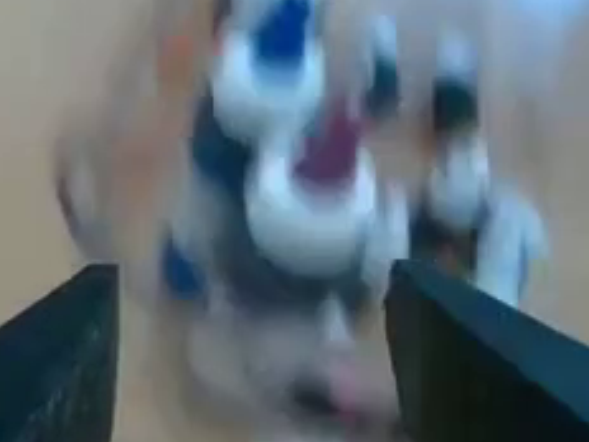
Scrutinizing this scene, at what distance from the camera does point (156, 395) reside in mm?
253

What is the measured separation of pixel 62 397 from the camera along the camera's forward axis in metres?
0.074

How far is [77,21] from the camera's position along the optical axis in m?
0.339

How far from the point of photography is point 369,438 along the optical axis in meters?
0.265

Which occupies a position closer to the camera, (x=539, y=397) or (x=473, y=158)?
(x=539, y=397)

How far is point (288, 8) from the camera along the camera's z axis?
0.676 feet

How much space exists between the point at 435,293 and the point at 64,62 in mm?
261

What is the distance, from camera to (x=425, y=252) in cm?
31.2

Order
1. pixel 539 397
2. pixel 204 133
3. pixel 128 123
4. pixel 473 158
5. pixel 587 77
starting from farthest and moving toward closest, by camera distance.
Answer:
pixel 587 77, pixel 473 158, pixel 128 123, pixel 204 133, pixel 539 397

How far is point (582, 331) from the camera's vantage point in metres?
0.313

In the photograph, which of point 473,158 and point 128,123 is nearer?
point 128,123

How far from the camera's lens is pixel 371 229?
199 mm

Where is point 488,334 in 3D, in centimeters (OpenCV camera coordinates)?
(1.9, 1.1, 8.6)

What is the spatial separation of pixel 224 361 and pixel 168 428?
1.13 inches

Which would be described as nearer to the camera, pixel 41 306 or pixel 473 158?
pixel 41 306

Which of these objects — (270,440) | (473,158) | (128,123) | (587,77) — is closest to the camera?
(270,440)

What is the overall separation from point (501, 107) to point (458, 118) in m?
0.025

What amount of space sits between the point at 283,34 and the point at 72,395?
14.1 cm

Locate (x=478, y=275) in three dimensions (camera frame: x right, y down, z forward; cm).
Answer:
(6.3, 1.9, 30.6)

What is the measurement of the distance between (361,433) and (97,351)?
190mm

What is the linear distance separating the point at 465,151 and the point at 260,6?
0.148 meters

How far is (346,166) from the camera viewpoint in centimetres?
18.8

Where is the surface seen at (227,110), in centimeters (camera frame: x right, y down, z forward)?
(-1.8, -2.9, 21.1)
